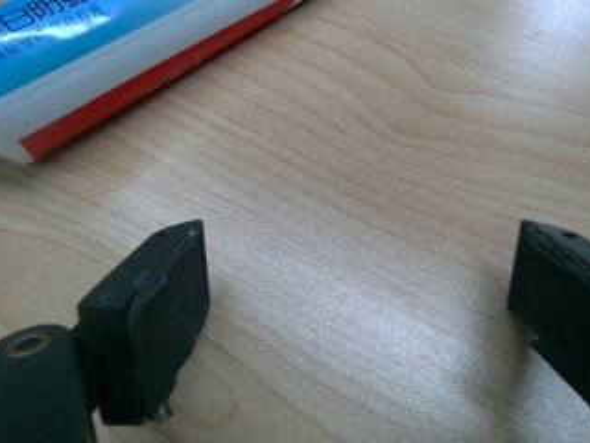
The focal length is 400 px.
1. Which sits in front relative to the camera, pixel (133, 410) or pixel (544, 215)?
pixel (133, 410)
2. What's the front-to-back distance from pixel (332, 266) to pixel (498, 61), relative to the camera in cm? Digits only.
3.3
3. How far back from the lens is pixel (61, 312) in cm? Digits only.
10.8
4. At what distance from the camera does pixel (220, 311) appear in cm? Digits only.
10.5
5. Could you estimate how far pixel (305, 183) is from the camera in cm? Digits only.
12.2
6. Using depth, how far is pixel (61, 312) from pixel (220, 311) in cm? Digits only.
4.1
